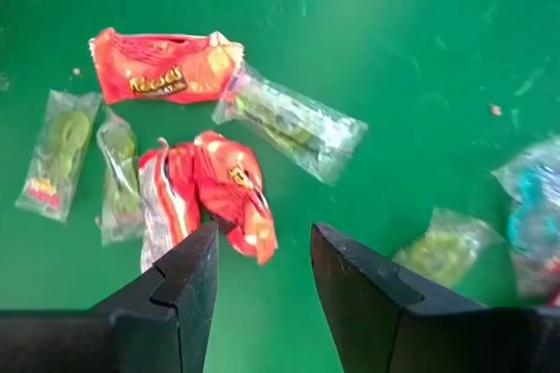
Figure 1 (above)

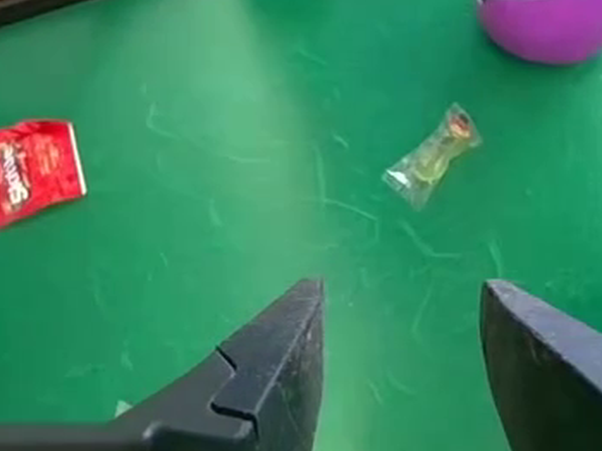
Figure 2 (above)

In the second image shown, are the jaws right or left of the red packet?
right
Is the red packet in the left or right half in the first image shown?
left
